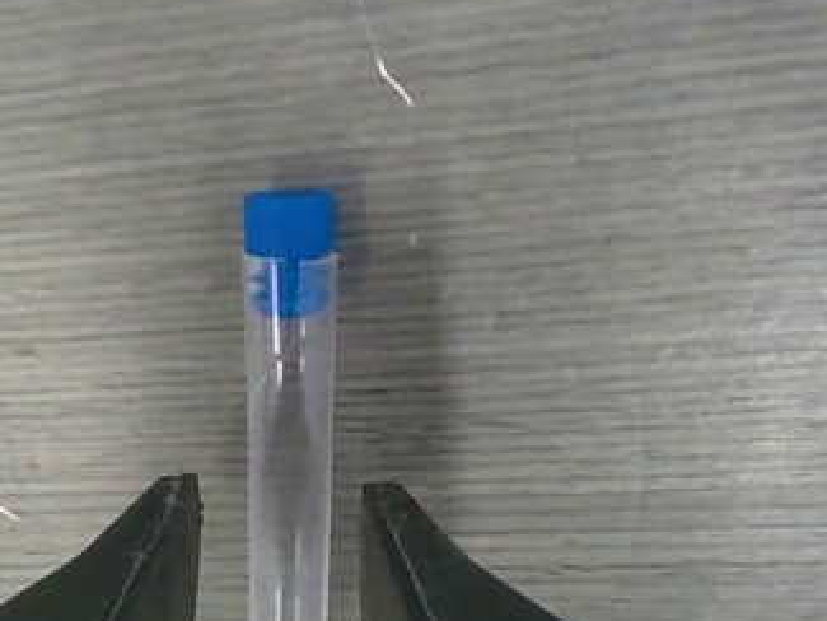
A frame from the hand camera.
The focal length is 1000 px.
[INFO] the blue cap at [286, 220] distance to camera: 5.4 inches
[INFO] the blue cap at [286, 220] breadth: 0.5 inches
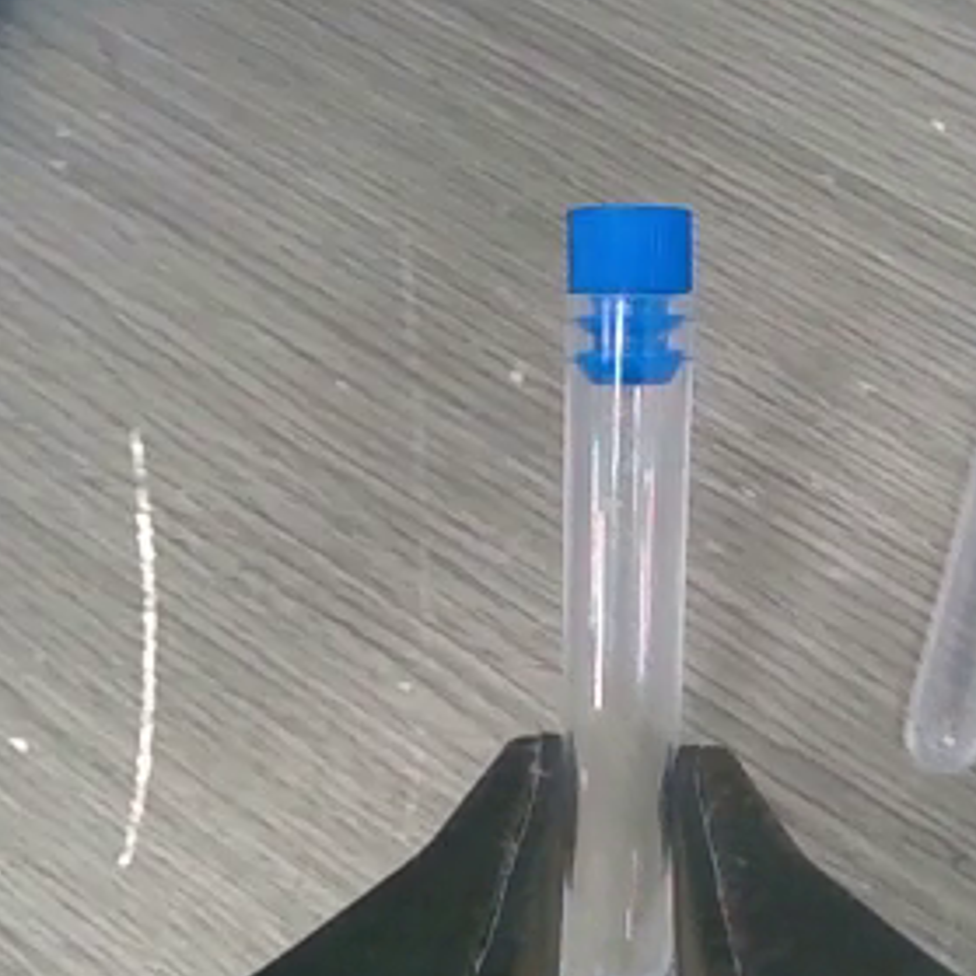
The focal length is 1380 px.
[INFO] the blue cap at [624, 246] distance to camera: 5.2 inches
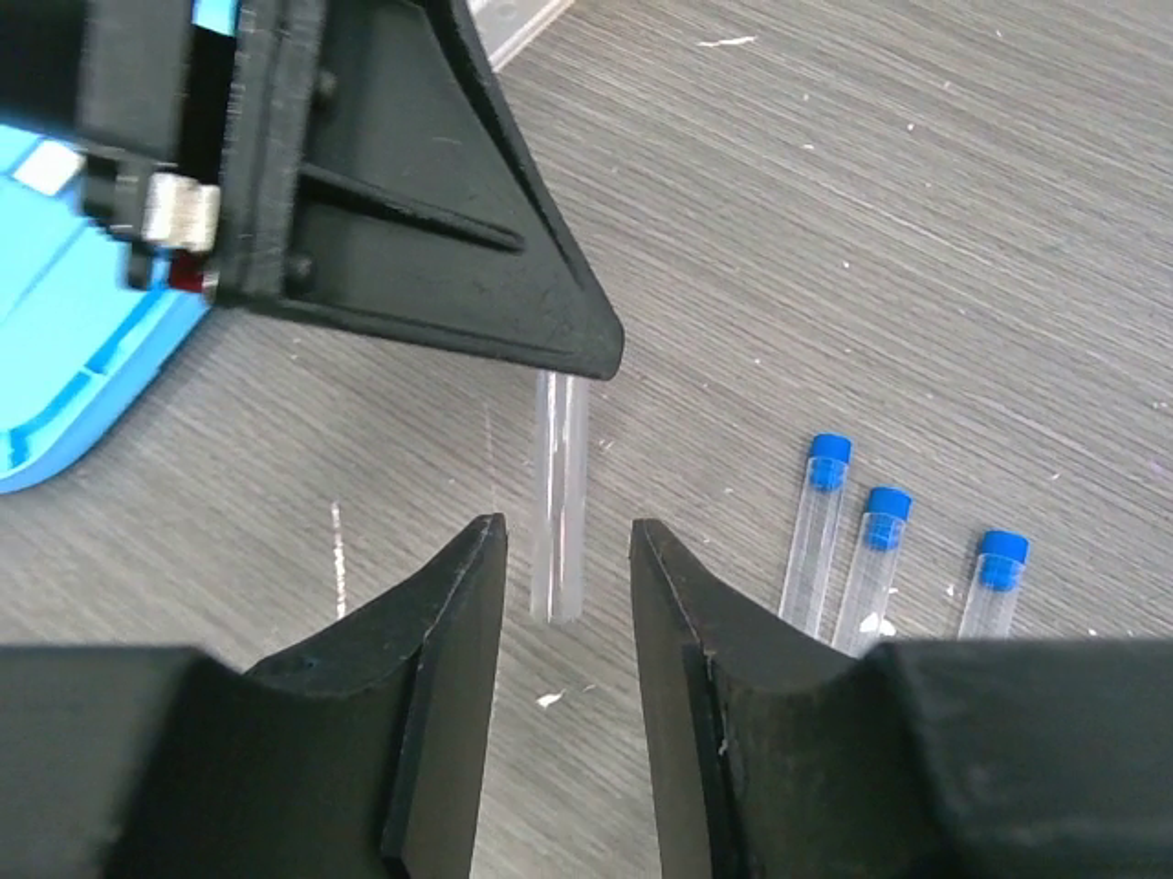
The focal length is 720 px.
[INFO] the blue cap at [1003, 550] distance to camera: 8.8 inches
